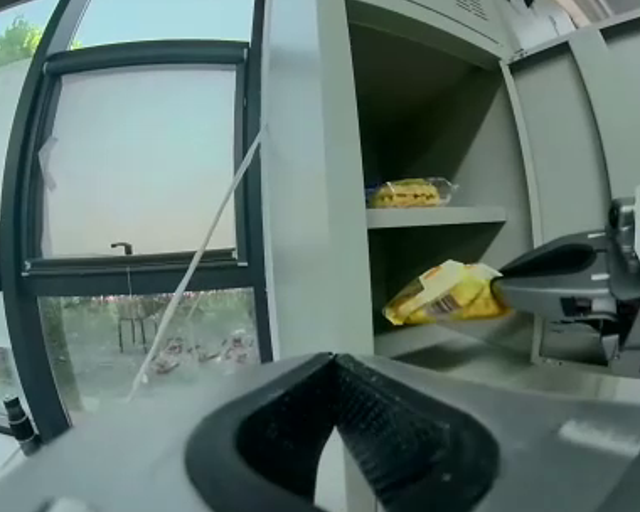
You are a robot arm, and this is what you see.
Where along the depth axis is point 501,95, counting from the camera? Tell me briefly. It's roughly 26.8 cm from the lens.
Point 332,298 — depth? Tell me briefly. It's about 17.8 cm away.
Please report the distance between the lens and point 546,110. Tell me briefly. I'd estimate 21.7 cm.
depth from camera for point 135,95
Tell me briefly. Close to 70.8 cm.
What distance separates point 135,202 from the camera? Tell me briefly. Close to 73.8 cm.
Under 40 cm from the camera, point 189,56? No.
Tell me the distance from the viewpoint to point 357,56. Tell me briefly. I'd say 26.6 cm.
